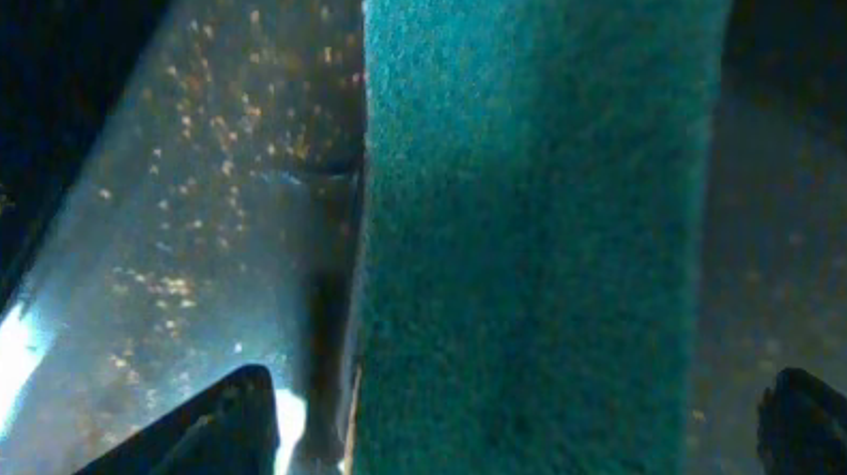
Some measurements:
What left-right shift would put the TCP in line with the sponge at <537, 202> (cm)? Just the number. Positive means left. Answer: -0.3
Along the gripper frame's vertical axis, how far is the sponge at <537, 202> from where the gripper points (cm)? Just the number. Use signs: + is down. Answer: -2.3
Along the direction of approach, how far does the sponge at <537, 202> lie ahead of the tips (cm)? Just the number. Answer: 1.6
